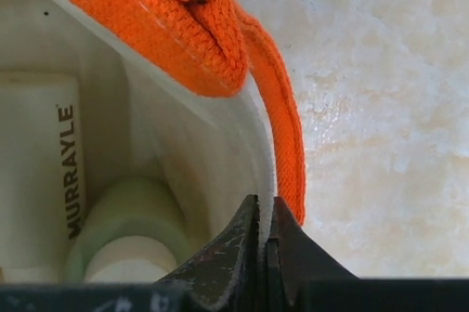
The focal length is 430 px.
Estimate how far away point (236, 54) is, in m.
0.100
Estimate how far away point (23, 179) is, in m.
0.266
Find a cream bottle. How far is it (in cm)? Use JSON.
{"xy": [20, 117], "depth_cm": 25.5}
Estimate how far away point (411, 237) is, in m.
0.383
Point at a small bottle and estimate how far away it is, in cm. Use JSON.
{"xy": [132, 241], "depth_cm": 26.3}
